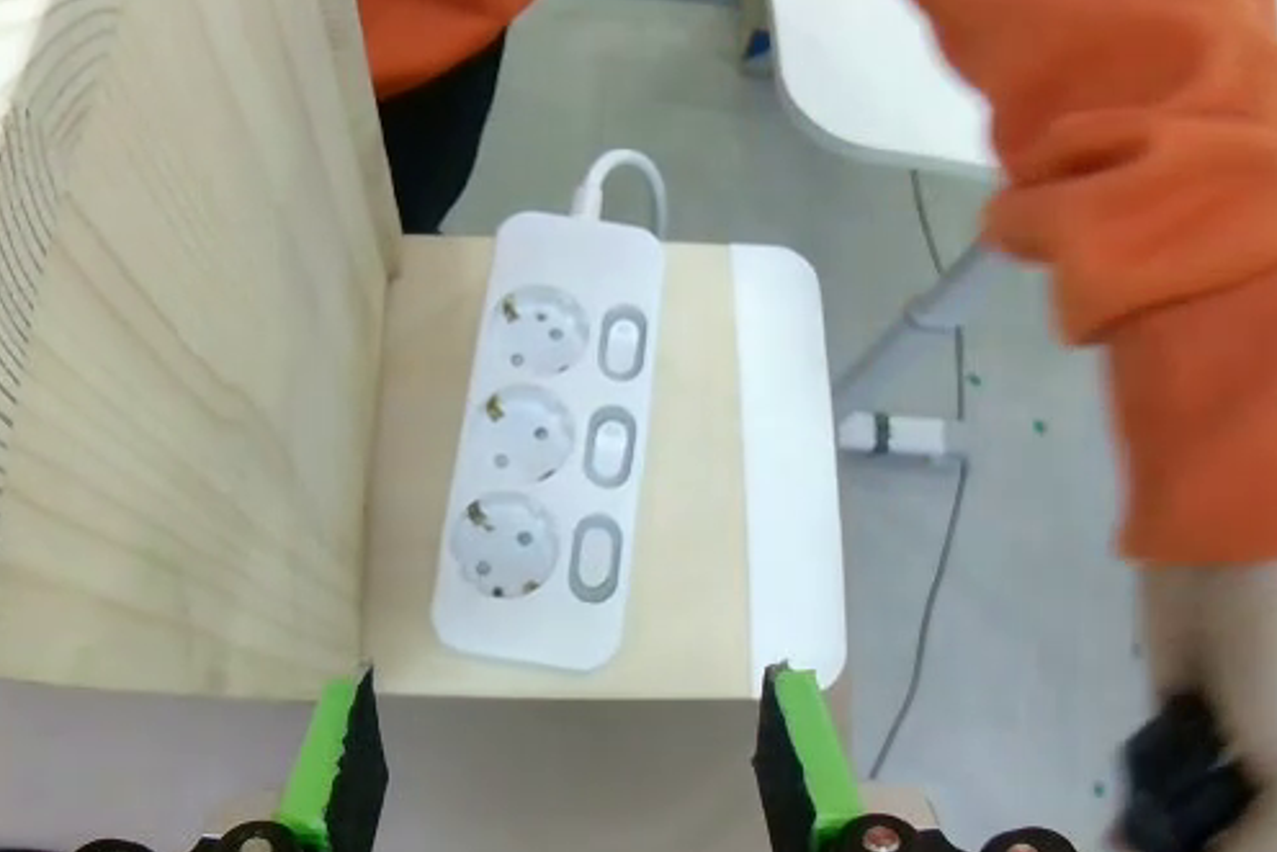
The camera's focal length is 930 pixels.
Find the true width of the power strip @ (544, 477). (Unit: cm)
Something like 6.8 cm.
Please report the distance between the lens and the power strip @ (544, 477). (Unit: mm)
Maybe 340 mm.
